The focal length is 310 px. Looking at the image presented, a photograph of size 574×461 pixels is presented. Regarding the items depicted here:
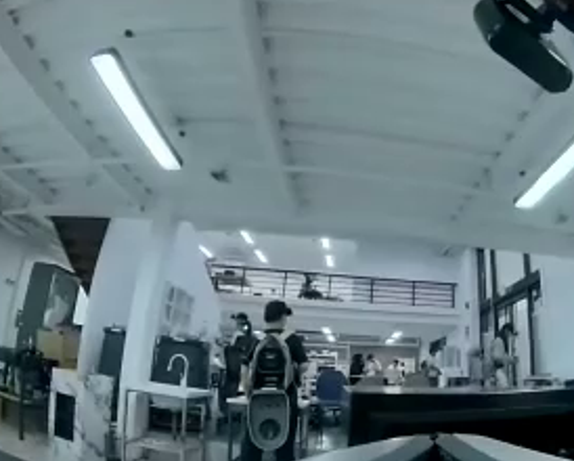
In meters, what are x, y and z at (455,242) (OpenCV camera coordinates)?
(1.987, 0.107, 3.437)

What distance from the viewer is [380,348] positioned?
17.036 feet

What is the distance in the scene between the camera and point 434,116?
217.1 centimetres

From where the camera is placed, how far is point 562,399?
0.872ft

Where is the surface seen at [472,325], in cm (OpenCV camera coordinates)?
(284.2, 152.7, 424.4)

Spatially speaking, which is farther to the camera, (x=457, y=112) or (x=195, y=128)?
(x=195, y=128)

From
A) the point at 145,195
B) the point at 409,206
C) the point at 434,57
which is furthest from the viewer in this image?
the point at 145,195

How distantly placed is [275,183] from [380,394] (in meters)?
3.288

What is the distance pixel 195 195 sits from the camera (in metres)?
4.056

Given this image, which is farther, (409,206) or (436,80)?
(409,206)

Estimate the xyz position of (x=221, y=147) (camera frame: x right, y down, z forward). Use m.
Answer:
(-0.632, -0.764, 3.159)

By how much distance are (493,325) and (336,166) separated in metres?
3.542

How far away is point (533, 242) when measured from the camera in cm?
314.5

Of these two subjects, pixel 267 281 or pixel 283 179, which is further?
pixel 267 281

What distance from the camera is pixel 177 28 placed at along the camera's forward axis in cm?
205.8

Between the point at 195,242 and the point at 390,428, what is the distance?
5430mm

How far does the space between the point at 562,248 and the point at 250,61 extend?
4098mm

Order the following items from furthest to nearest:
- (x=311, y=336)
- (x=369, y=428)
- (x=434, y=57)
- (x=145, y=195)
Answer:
1. (x=311, y=336)
2. (x=145, y=195)
3. (x=434, y=57)
4. (x=369, y=428)

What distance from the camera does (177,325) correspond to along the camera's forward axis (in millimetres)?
5046

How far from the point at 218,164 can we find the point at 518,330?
186.24 inches

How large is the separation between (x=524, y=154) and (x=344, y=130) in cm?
154.1

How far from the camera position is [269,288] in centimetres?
569.6

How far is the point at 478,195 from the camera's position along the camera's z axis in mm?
2871
